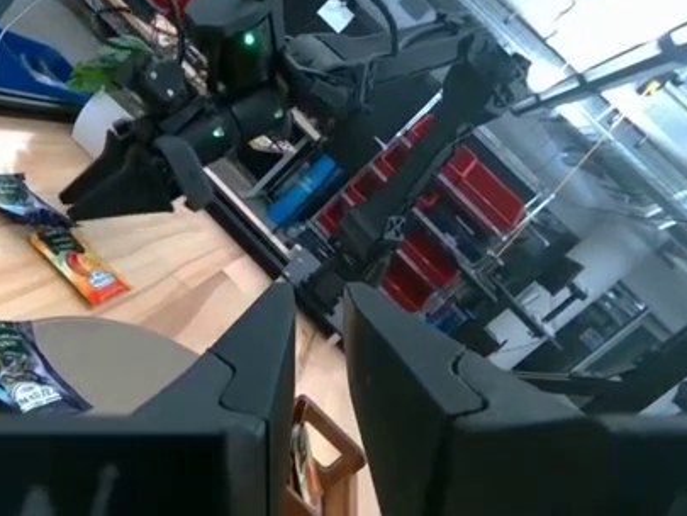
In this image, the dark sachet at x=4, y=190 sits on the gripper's left.
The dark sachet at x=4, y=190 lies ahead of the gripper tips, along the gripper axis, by 317 millimeters.
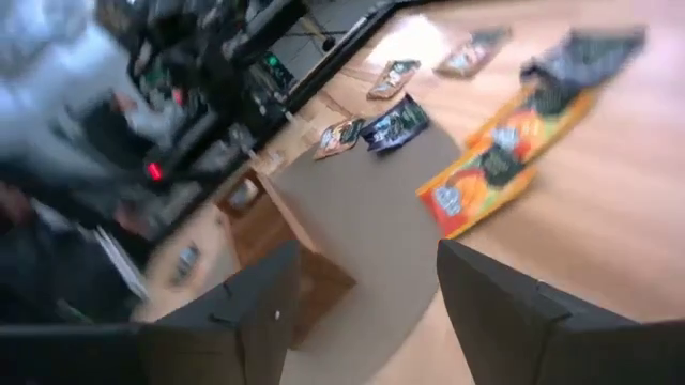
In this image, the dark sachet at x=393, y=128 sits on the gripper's right.
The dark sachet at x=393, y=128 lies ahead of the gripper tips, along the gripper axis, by 296 millimeters.
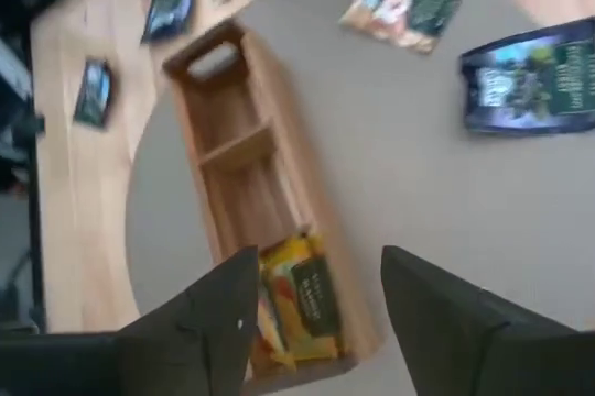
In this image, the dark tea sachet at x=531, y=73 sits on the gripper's right.
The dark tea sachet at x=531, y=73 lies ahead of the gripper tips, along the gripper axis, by 133 millimeters.
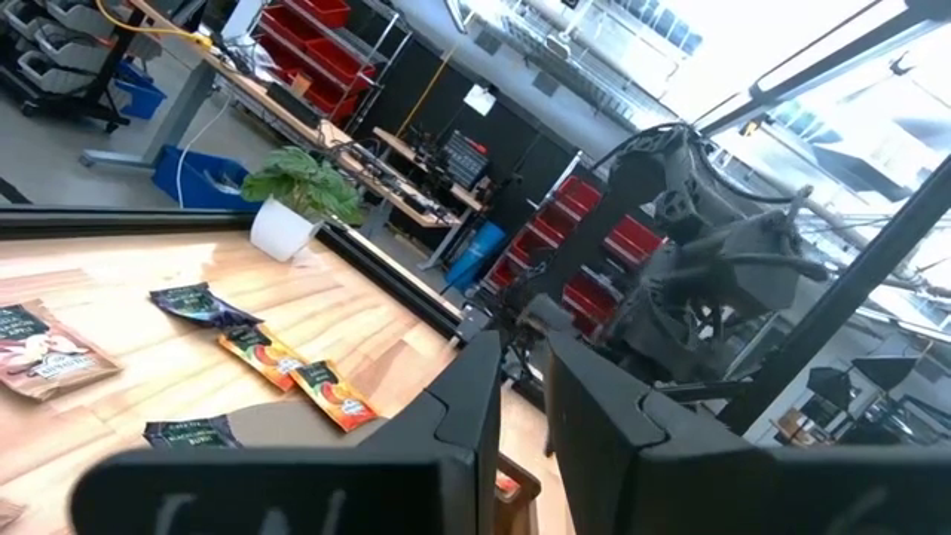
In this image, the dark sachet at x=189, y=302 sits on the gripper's left.
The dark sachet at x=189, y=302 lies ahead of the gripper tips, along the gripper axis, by 288 millimeters.
